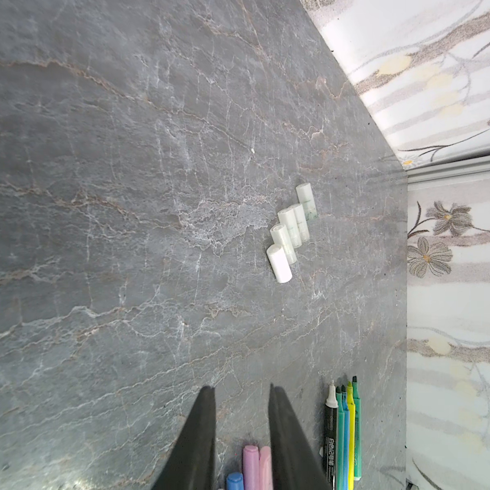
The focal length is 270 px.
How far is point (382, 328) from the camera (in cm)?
50.2
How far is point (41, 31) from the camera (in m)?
0.129
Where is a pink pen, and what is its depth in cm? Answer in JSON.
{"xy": [250, 450], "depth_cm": 21.7}
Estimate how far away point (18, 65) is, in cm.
12.2
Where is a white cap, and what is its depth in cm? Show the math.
Position in the image: (275, 252)
Edge pixels: (272, 245), (286, 281)
Apparent span = sqrt((286 - 272)^2 + (281 - 245)^2) = 39 px
Physical span: about 3.5 cm
Distance = focal length * physical span / apparent span = 270 * 3.5 / 39 = 24.2 cm
